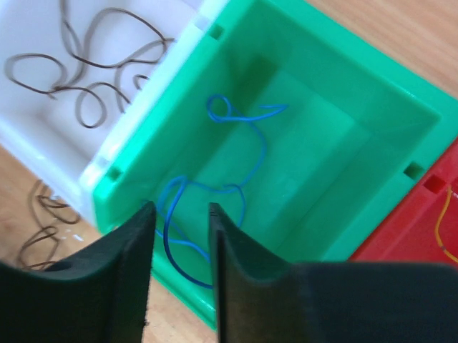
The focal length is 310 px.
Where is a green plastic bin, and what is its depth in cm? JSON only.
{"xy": [368, 125], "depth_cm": 19.8}
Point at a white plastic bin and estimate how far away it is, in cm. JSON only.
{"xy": [66, 151], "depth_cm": 23.6}
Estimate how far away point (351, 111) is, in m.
0.198
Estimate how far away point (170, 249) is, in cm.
21.4
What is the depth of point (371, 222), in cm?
13.9
